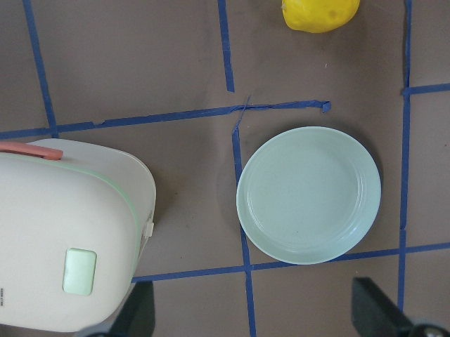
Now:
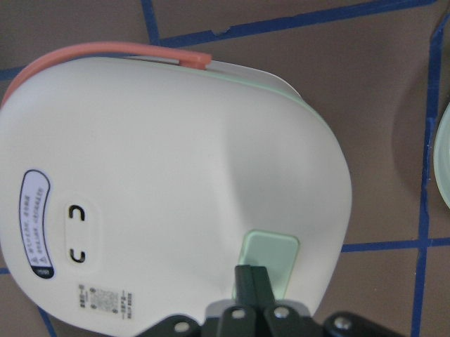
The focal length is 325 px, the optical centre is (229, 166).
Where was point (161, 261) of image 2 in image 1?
[20, 268]
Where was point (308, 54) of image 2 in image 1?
[157, 139]
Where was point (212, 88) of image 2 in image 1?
[51, 174]
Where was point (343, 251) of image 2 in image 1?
[193, 275]
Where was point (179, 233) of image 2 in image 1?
[30, 251]
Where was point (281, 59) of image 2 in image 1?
[139, 142]
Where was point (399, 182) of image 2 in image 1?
[225, 224]
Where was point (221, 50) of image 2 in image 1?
[99, 135]
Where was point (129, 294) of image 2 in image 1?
[2, 289]
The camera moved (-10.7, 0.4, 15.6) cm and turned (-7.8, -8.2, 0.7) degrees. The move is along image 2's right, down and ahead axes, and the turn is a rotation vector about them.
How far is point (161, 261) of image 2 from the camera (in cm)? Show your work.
In image 1: (20, 268)
Lens distortion: small
Corrected for the turn = (20, 268) rotated by (7.8, 8.2, -0.7) degrees = (87, 217)
Parallax in x = 87 - 161 = -74 px
Pixels from centre = 87 - 229 = -142 px
Depth = (focal length · move right - pixels from centre · move ahead) / parallax = (325 · (-10.7) - (-142) · 15.6) / (-74) = (-3477.5 - (-2215.2)) / (-74) = -1262.3 / (-74) = 17.1 cm
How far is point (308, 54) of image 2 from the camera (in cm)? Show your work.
In image 1: (157, 139)
Lens distortion: small
Corrected for the turn = (157, 139) rotated by (7.8, 8.2, -0.7) degrees = (203, 95)
Parallax in x = 203 - 308 = -105 px
Pixels from centre = 203 - 229 = -26 px
Depth = (focal length · move right - pixels from centre · move ahead) / parallax = (325 · (-10.7) - (-26) · 15.6) / (-105) = (-3477.5 - (-405.6)) / (-105) = -3071.9 / (-105) = 29.3 cm
